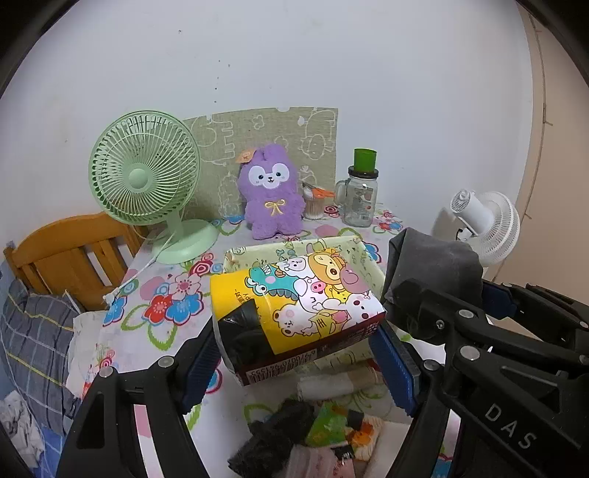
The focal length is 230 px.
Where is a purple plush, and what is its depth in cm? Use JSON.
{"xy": [267, 181], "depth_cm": 47.2}
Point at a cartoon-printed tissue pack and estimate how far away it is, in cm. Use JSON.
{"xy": [316, 306], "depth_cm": 9.7}
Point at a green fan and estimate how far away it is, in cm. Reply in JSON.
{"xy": [144, 168], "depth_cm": 27.9}
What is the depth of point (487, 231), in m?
0.557
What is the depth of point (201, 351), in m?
0.080
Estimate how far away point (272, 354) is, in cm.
8.2
